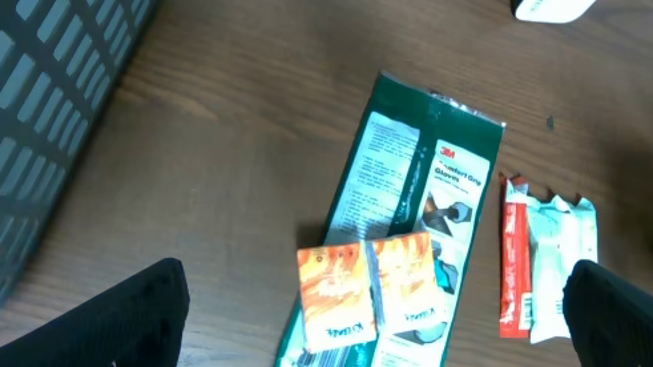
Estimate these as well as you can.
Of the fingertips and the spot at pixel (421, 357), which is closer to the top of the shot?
the fingertips
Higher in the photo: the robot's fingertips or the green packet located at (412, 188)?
the green packet located at (412, 188)
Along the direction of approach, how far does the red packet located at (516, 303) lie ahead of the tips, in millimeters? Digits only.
215
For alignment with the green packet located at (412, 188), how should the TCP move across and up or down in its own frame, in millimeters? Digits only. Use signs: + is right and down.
(+37, +152)
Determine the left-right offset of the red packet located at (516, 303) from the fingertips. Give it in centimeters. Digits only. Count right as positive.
+13.2
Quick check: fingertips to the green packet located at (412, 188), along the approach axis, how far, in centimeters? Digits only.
26.7
